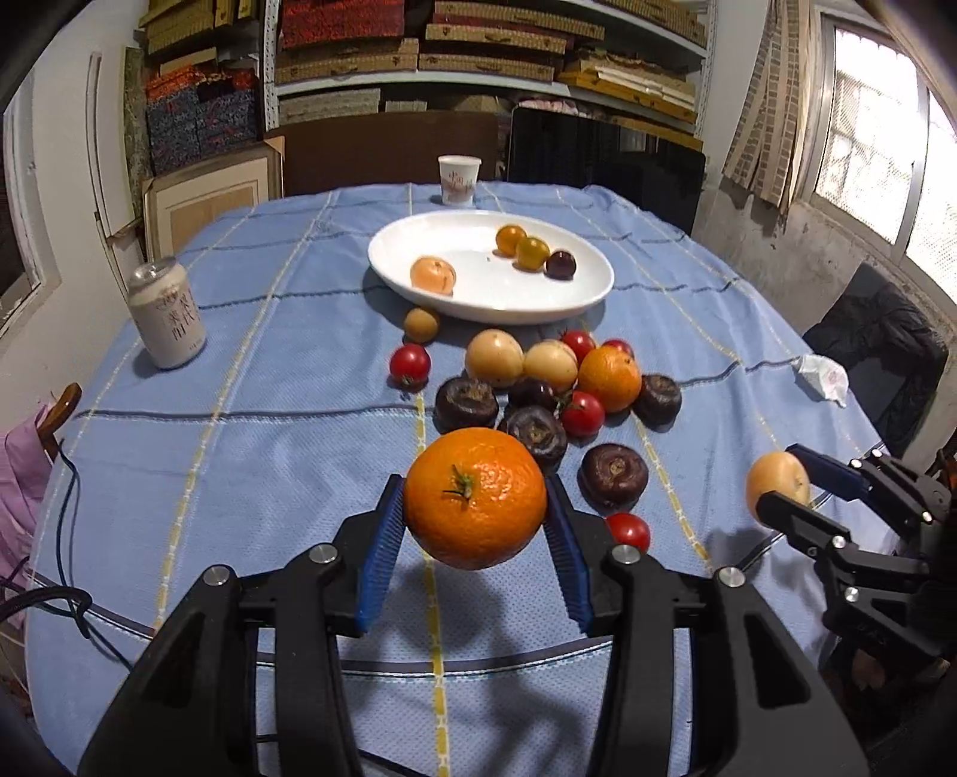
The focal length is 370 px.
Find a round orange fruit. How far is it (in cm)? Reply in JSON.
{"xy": [477, 500], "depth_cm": 9.6}
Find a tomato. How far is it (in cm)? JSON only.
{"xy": [583, 416], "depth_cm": 22.5}
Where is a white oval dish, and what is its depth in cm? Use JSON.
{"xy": [493, 292], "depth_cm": 34.9}
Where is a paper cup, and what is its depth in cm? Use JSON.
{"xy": [456, 171], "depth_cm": 52.3}
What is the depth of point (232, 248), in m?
0.426
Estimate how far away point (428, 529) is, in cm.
9.7
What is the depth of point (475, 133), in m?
1.147
